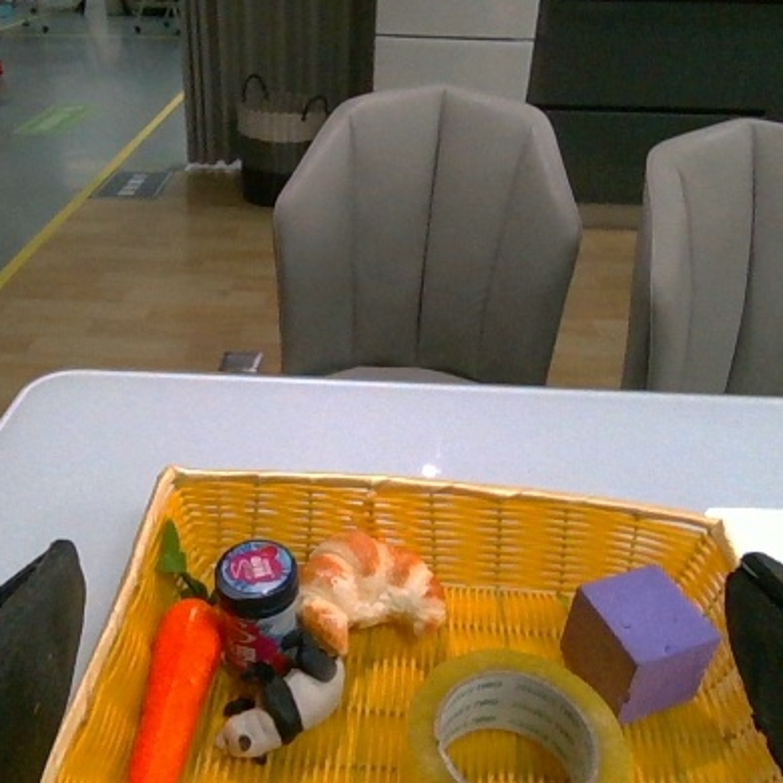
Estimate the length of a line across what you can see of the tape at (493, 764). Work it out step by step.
Real size: about 10.6 cm
Opposite edges: (404, 764), (627, 764)
Size in the image = 627 - 404 = 223 px
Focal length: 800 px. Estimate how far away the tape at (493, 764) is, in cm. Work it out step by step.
Depth = focal length * real size / size in the image = 800 * 10.6 / 223 = 38.0 cm
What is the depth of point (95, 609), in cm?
53.8
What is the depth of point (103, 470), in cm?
68.4
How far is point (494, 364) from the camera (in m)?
1.08
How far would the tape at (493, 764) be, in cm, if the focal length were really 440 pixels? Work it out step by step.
Depth = focal length * real size / size in the image = 440 * 10.6 / 223 = 20.9 cm
